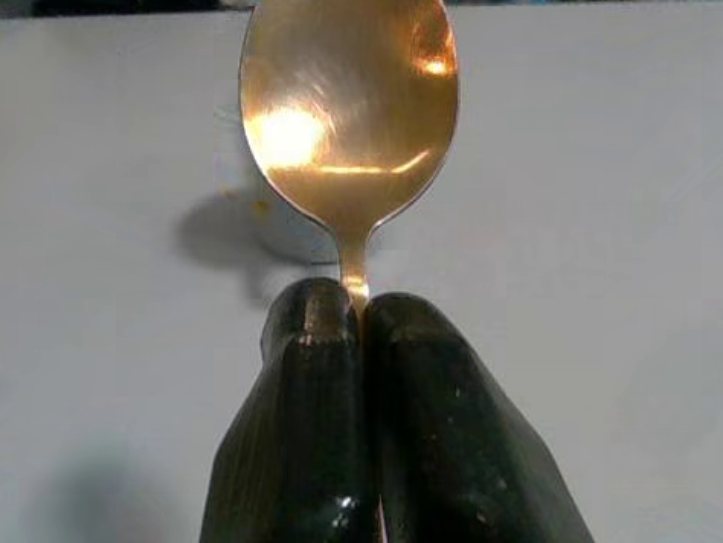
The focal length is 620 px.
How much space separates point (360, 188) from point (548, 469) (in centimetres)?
7.0

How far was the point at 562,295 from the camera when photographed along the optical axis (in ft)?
0.864

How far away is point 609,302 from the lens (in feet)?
0.848

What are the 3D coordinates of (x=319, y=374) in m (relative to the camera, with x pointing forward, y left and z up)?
(0.070, 0.005, -0.012)

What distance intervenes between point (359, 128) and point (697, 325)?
186 millimetres

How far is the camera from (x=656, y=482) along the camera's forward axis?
0.640 feet

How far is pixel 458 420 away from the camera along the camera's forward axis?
2.56 inches

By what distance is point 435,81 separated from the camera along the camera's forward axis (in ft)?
0.407

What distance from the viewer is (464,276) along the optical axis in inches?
10.79

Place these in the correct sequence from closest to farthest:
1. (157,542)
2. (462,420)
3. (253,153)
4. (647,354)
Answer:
1. (462,420)
2. (253,153)
3. (157,542)
4. (647,354)

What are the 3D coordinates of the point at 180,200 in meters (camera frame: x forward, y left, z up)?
(0.336, 0.101, 0.039)

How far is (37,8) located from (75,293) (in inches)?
29.64

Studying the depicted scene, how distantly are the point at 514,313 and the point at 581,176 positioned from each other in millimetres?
124

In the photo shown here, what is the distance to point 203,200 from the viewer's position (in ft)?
1.098

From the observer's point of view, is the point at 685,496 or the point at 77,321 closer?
the point at 685,496

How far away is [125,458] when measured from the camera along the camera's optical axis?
203 millimetres

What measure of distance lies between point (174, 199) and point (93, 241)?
52mm

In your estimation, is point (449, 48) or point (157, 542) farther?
point (157, 542)

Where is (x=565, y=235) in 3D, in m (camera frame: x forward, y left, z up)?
(0.297, -0.094, 0.017)

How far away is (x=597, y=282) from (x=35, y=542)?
230 millimetres

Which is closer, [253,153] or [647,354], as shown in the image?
[253,153]

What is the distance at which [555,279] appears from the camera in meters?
0.270

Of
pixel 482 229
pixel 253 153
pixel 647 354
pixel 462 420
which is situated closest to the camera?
pixel 462 420
